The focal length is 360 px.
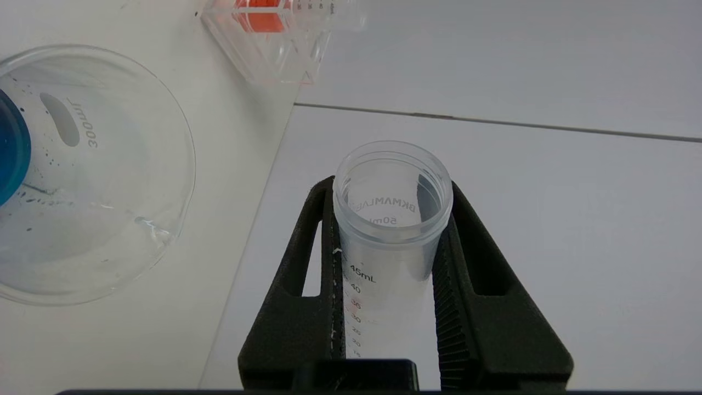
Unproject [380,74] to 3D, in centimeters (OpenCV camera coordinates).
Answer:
(3.3, -15.8, 44.4)

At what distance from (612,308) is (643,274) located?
42 millimetres

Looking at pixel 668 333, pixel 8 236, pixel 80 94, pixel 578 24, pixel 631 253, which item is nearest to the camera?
pixel 8 236

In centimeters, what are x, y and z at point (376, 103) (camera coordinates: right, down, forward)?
(2.7, -11.9, 42.9)

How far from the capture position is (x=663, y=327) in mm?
297

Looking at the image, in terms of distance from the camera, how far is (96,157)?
21.6 centimetres

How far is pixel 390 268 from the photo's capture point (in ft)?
0.455

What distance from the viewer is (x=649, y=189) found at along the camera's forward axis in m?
0.340

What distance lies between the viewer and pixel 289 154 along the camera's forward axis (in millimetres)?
427

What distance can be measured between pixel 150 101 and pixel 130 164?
0.046m

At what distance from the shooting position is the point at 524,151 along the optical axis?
37.5 cm

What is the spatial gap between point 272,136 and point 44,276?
0.261m

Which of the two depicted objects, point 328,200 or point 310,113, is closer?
point 328,200

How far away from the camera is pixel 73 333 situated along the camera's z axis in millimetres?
218

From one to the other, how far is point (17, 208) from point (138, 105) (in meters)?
0.093

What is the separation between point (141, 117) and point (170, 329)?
17.5 cm

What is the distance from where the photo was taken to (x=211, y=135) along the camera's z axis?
313 millimetres

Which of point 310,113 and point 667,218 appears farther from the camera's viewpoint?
point 310,113

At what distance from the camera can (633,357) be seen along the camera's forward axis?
0.293m

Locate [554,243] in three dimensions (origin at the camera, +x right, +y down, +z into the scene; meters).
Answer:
(0.190, 0.039, 0.336)

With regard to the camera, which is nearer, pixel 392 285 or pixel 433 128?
pixel 392 285

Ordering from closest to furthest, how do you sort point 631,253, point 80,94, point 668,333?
1. point 80,94
2. point 668,333
3. point 631,253

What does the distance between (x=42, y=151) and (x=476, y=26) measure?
449 millimetres
